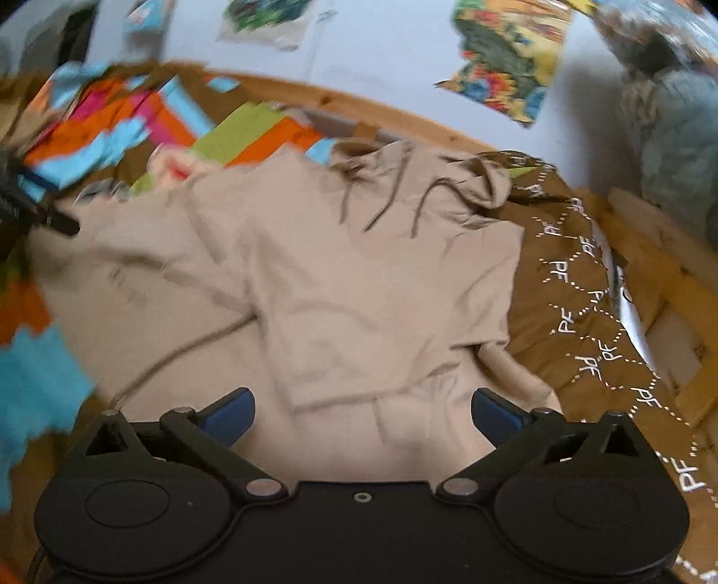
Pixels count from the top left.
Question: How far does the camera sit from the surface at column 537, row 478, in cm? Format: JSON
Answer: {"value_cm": 5.3}

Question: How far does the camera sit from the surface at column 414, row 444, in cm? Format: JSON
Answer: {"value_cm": 20.9}

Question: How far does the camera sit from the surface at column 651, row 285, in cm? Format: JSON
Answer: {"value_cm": 37.6}

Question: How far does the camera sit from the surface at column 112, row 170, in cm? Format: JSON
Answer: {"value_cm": 36.0}

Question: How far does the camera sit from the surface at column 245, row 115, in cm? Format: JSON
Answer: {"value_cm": 54.5}

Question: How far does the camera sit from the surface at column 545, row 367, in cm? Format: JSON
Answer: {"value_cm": 28.4}

